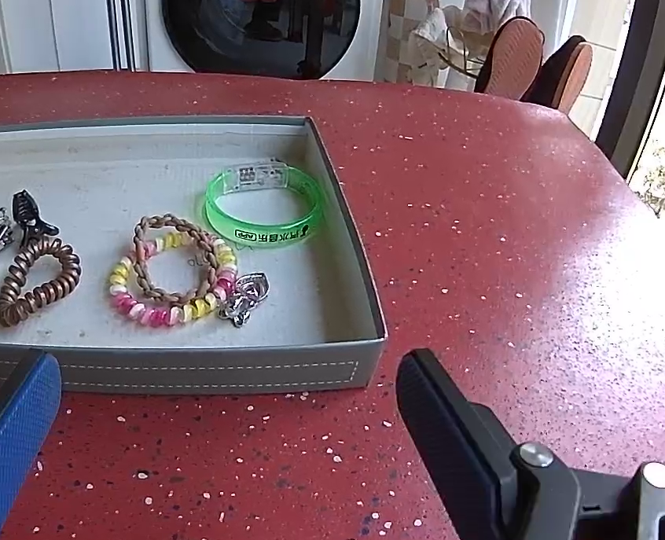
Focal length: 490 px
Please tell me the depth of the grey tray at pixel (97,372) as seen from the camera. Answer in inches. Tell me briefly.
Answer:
Maybe 7.3 in.
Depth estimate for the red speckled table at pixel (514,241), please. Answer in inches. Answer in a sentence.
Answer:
The depth is 13.2 in.
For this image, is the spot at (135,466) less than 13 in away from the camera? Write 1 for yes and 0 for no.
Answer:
1
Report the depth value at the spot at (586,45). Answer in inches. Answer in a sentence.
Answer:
The camera is 30.7 in from the spot at (586,45).
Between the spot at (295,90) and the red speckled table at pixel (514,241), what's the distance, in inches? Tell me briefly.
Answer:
Around 10.9 in, point to point.
